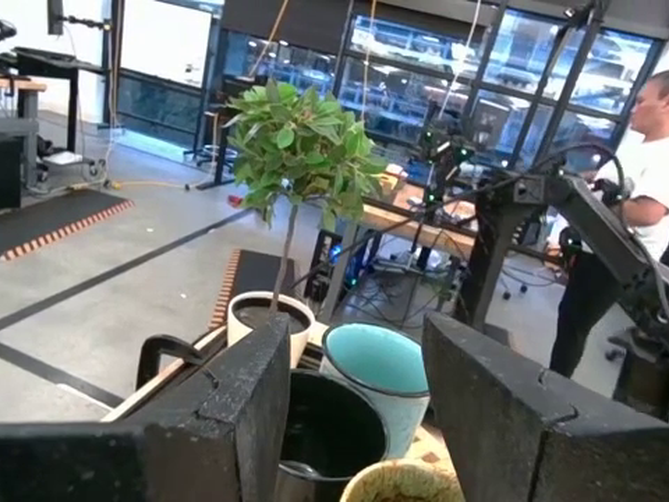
Query: Does the camera see pixel x=123, y=250 from a shorter distance than pixel x=657, y=405? Reply YES or NO.
Result: NO.
Query: Determine the distance from pixel x=491, y=190 to pixel x=123, y=250. No need to be exact.
Result: 3.0 metres.
Query: For this image, is pixel x=491, y=190 less than 2 metres away from the camera? Reply YES or NO.
Result: YES.
Query: Could you estimate how far pixel x=28, y=243 is from the camera? No need to be exact.
Result: 2.9 metres.
Query: Give me the depth of pixel x=13, y=392. No need to be exact.
Result: 1.7 metres.
